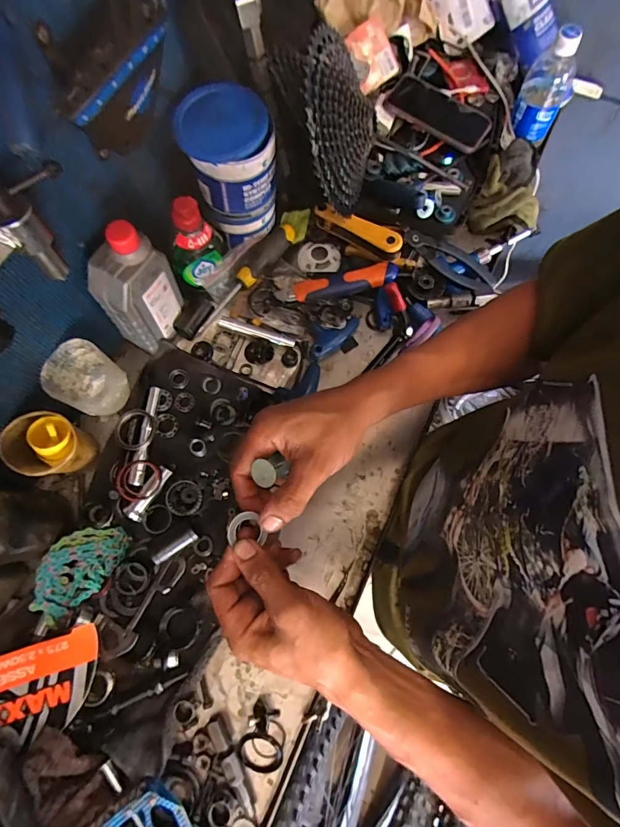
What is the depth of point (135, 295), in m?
0.47
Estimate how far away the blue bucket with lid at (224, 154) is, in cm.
51.9
